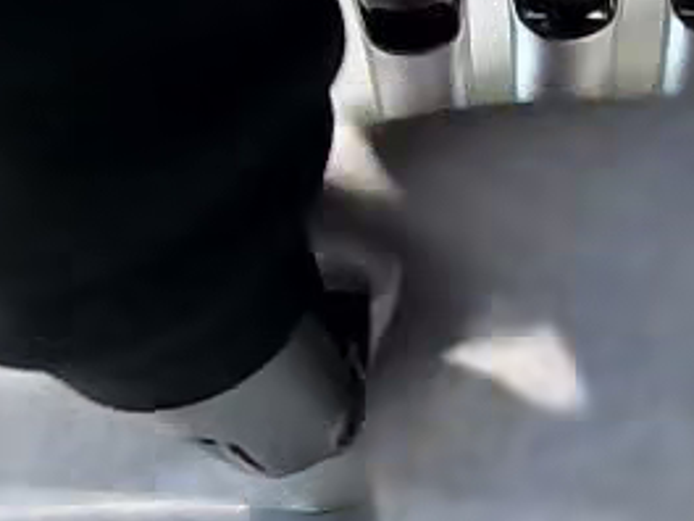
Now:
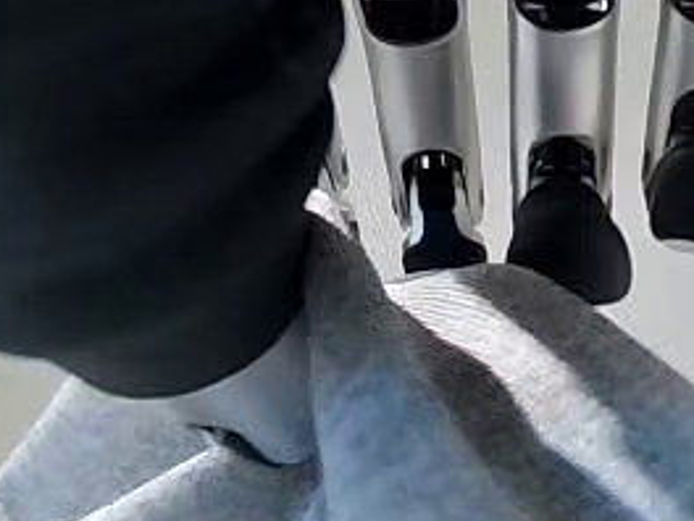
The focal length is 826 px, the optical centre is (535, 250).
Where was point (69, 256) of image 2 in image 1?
on the gripper
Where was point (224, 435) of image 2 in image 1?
on the gripper
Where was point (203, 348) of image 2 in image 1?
on the gripper
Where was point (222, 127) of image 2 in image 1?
on the gripper
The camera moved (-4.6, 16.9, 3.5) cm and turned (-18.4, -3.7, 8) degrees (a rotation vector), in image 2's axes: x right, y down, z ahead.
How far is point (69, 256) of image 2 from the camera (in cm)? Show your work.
In image 1: it moves with the camera, so can't triangulate
Depth by eye ≈ 6.6 cm
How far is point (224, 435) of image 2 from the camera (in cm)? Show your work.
In image 1: it moves with the camera, so can't triangulate
Depth by eye ≈ 10.5 cm
